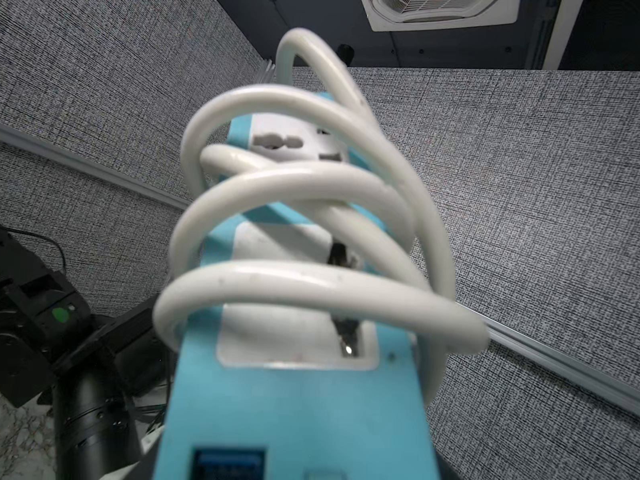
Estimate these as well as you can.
1. Quick one: depth of point 522,99?
(1) 0.575 m (2) 0.302 m
(1)
2. Along the viewing direction, how far away is point 447,401?
(1) 0.522 m (2) 1.074 m
(1)
3. distance camera point 43,69
(1) 0.524 m (2) 0.837 m
(1)
4. Range to point 605,230?
(1) 0.843 m (2) 1.473 m (3) 2.573 m (4) 0.483 m
(4)
5. Tell me the distance from the viewpoint to point 468,283.
(1) 0.850 m (2) 0.356 m (3) 0.550 m (4) 0.230 m
(3)
6. Find the distance between point 49,219 and the camera.
(1) 0.203 m (2) 0.613 m (3) 0.353 m (4) 1.065 m
(2)
7. So how far away from us is point 572,271 in this picture?
(1) 0.262 m (2) 0.488 m (3) 0.908 m
(2)
